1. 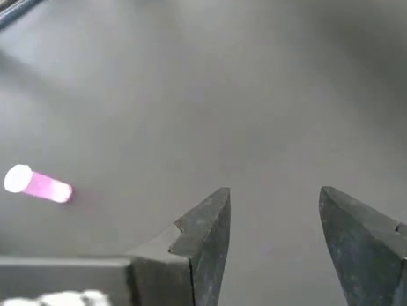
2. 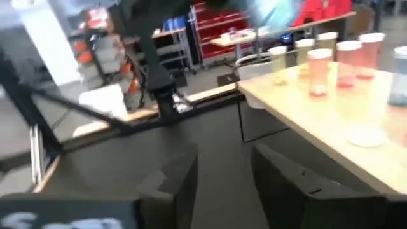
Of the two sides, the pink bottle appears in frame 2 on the right.
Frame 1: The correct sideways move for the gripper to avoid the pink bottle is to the right.
